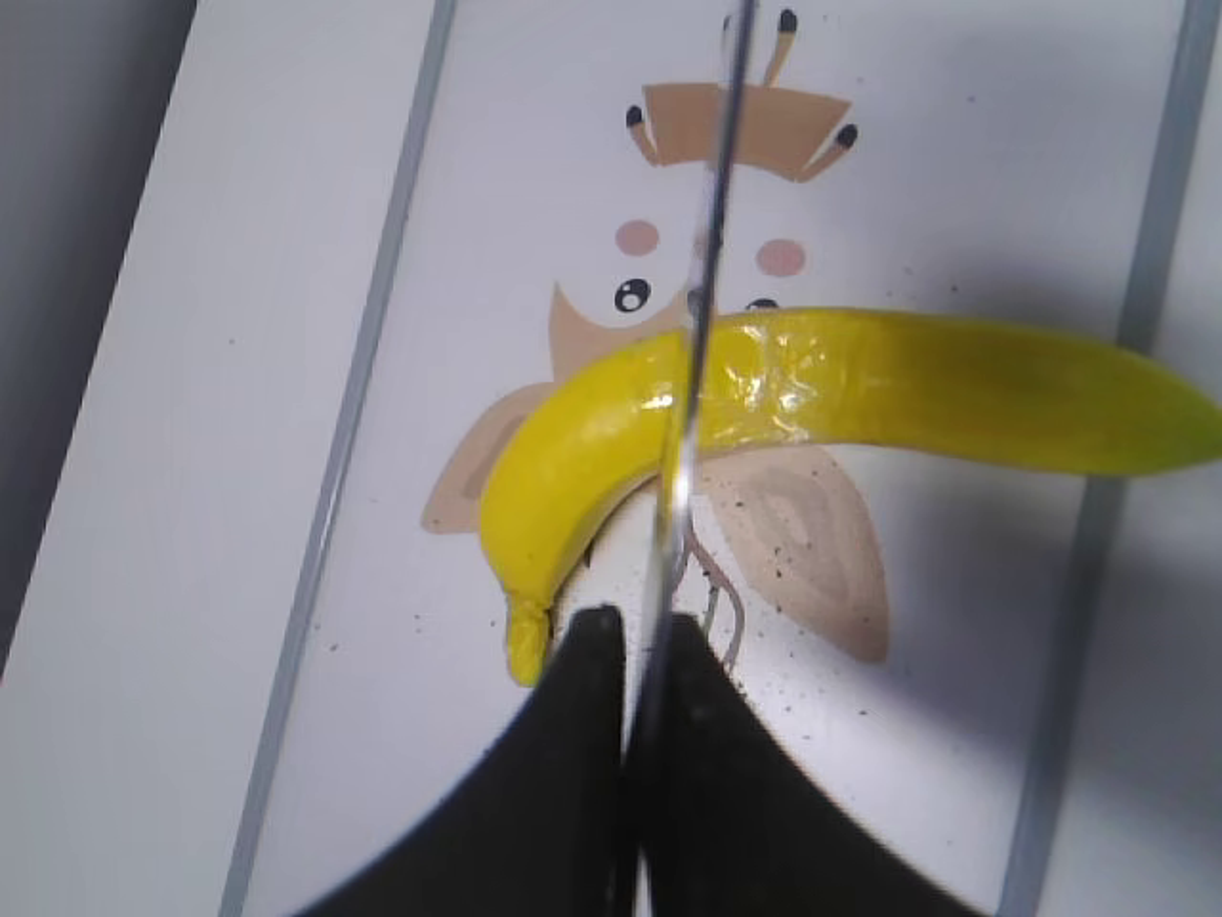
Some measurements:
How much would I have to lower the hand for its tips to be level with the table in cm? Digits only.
13.9

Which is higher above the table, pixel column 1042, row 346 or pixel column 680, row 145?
pixel column 1042, row 346

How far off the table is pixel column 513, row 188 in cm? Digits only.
0.0

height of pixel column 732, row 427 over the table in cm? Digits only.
3.1

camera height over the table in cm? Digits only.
25.5

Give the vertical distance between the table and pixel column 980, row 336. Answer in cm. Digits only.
3.3

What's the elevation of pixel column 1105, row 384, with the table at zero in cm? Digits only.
3.0

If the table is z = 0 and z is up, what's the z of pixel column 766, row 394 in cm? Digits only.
3.2

